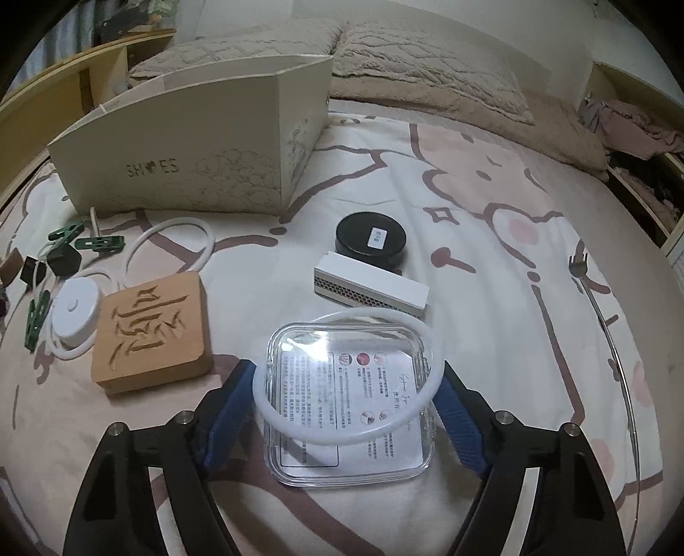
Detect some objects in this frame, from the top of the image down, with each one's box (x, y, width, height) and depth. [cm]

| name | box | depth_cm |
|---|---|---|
| white cardboard box | [49, 55, 283, 160] | 14.4 |
| black round container | [335, 212, 72, 59] | 17.0 |
| white rectangular box | [314, 252, 115, 66] | 14.2 |
| brown wooden block | [91, 272, 121, 122] | 10.9 |
| clear plastic box | [264, 322, 170, 165] | 12.0 |

